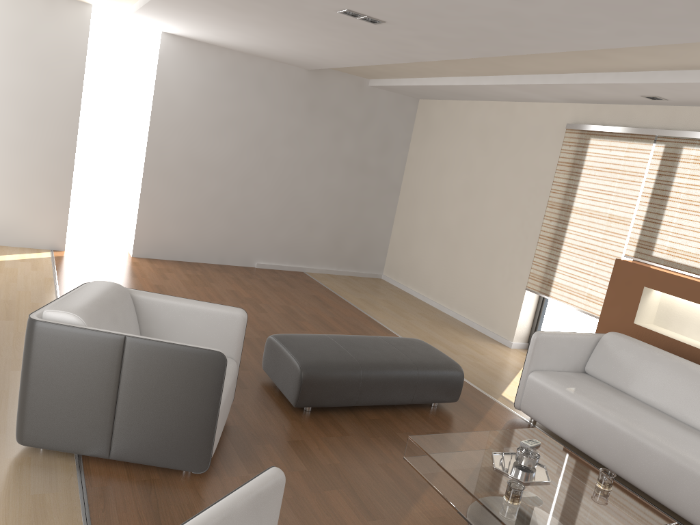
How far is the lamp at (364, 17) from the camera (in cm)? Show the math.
Opposite edges: (339, 10), (381, 23)
Physical span ≈ 28.4 cm
Span in the image = √((381 − 339)² + (23 − 10)²) = 44 px
Focal length ≈ 610 px
Distance = focal length × physical span / span in the image = 610 × 28.4 / 44 = 393.7 cm
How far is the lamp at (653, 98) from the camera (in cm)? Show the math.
Opposite edges: (642, 97), (665, 98)
Physical span ≈ 18.1 cm
Span in the image = √((665 − 642)² + (98 − 97)²) = 23 px
Distance = focal length × physical span / span in the image = 610 × 18.1 / 23 = 480.0 cm
